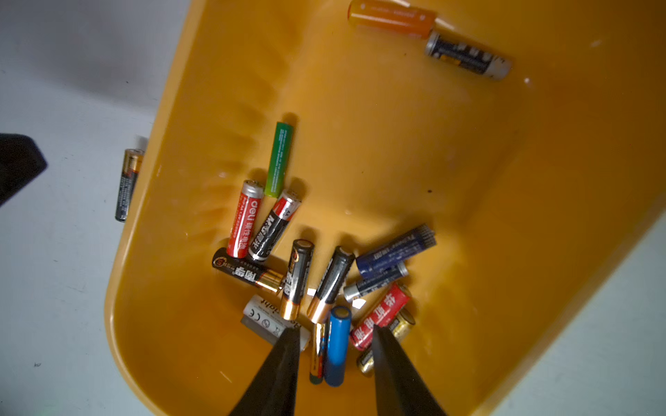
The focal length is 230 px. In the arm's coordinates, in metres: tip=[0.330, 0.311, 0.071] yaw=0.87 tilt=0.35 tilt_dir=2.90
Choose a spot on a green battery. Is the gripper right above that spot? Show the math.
Green battery: at (283, 129)
Where the gripper would land: (346, 281)
Error right in the image ≈ -0.038 m
Error up in the image ≈ 0.085 m
Image right, in the arm's axes = (cos(yaw), sin(yaw)) = (cos(0.87), sin(0.87)) = (0.645, 0.764)
Image up, in the arm's axes = (-sin(yaw), cos(yaw)) = (-0.764, 0.645)
Move = error right * image right + error up * image up = -0.038 * (0.645, 0.764) + 0.085 * (-0.764, 0.645) = (-0.089, 0.026) m
Goal = tip + move = (0.330, 0.311) + (-0.089, 0.026) = (0.241, 0.337) m
Distance to move = sqrt((-0.089)^2 + 0.026^2) = 0.093 m
Lined up (within 0.02 m)? 0.093 >= 0.02, so no
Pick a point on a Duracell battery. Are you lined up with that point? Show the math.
Duracell battery: at (343, 257)
Where the gripper would land: (346, 281)
Error right in the image ≈ -0.002 m
Error up in the image ≈ 0.014 m
Image right, in the arm's axes = (cos(yaw), sin(yaw)) = (cos(0.87), sin(0.87)) = (0.645, 0.764)
Image up, in the arm's axes = (-sin(yaw), cos(yaw)) = (-0.764, 0.645)
Move = error right * image right + error up * image up = -0.002 * (0.645, 0.764) + 0.014 * (-0.764, 0.645) = (-0.012, 0.008) m
Goal = tip + move = (0.330, 0.311) + (-0.012, 0.008) = (0.318, 0.319) m
Distance to move = sqrt((-0.012)^2 + 0.008^2) = 0.014 m
Lined up (within 0.02 m)? 0.014 < 0.02, so yes
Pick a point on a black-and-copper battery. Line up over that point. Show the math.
Black-and-copper battery: at (133, 159)
Where the gripper would land: (346, 281)
Error right in the image ≈ -0.140 m
Error up in the image ≈ 0.069 m
Image right, in the arm's axes = (cos(yaw), sin(yaw)) = (cos(0.87), sin(0.87)) = (0.645, 0.764)
Image up, in the arm's axes = (-sin(yaw), cos(yaw)) = (-0.764, 0.645)
Move = error right * image right + error up * image up = -0.140 * (0.645, 0.764) + 0.069 * (-0.764, 0.645) = (-0.143, -0.062) m
Goal = tip + move = (0.330, 0.311) + (-0.143, -0.062) = (0.187, 0.249) m
Distance to move = sqrt((-0.143)^2 + (-0.062)^2) = 0.156 m
Already lined up (within 0.02 m)? 0.156 >= 0.02, so no
